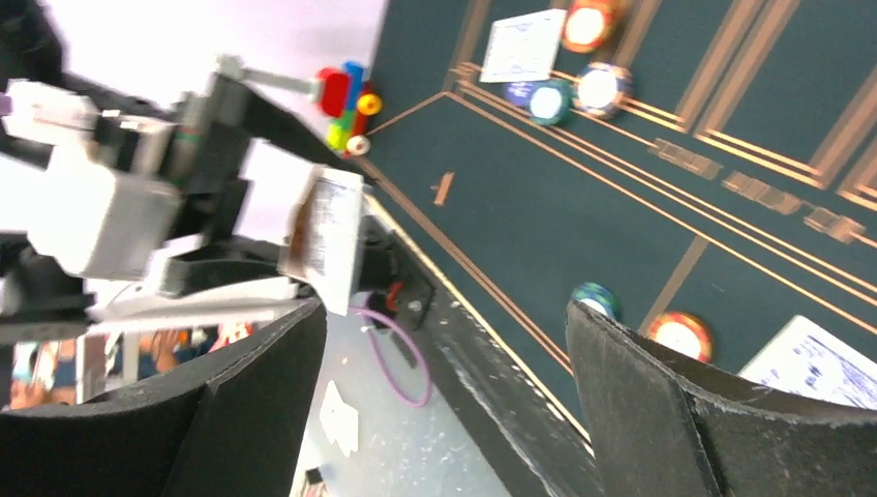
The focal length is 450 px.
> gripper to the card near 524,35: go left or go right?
Right.
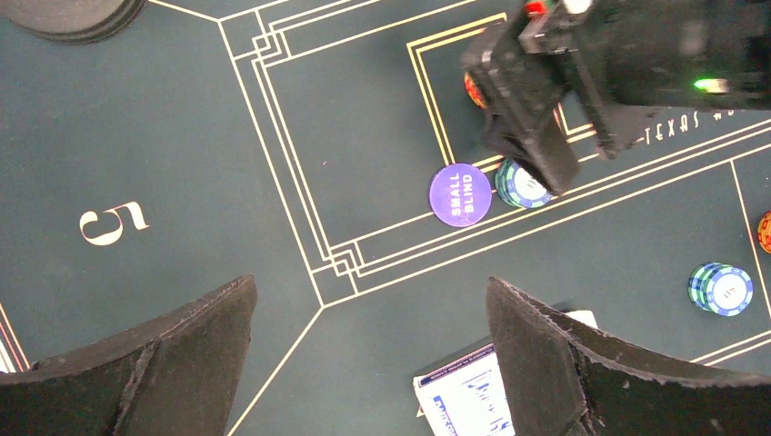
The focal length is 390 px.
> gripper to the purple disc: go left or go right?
Right.
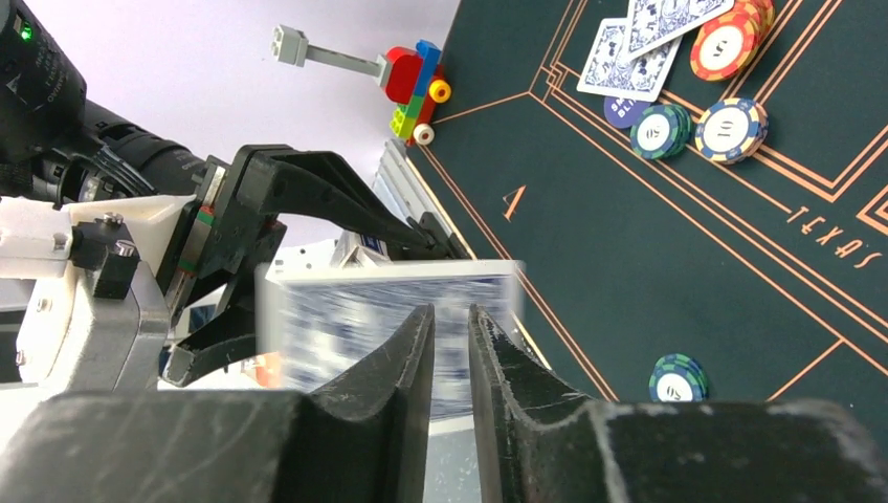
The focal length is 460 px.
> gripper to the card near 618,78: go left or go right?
Right.
